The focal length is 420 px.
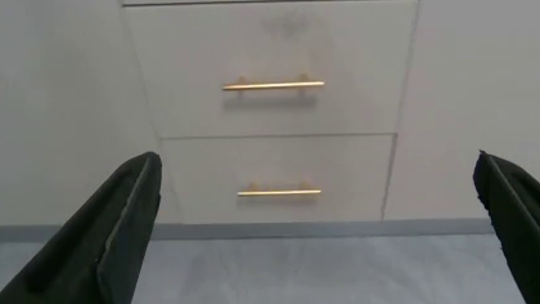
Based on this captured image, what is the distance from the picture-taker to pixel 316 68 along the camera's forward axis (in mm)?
646

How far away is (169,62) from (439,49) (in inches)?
15.86

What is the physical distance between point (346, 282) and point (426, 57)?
43.6 centimetres

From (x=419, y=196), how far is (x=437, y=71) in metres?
0.29

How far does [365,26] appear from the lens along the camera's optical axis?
599 mm

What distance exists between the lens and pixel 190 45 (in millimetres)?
628

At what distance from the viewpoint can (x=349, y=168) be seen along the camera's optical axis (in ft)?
2.56

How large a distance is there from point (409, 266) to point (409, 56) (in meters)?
0.42

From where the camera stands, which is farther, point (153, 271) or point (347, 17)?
point (153, 271)

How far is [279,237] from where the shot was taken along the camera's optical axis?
0.88 metres

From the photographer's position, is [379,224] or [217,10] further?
[379,224]

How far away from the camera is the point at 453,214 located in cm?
86.1

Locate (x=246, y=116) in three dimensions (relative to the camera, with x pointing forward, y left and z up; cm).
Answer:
(70.6, 3.8, 5.8)

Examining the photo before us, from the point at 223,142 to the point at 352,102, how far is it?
234 mm

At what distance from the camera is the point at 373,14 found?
58.8cm

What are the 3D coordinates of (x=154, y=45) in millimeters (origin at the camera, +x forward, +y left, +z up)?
(631, 167, 154)

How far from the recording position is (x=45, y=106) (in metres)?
0.72

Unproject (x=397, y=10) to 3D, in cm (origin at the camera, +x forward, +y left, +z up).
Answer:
(58.2, -17.8, 19.4)

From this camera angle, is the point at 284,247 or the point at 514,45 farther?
the point at 284,247

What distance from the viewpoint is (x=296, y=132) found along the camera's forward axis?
72.7 cm

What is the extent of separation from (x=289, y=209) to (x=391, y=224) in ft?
0.72
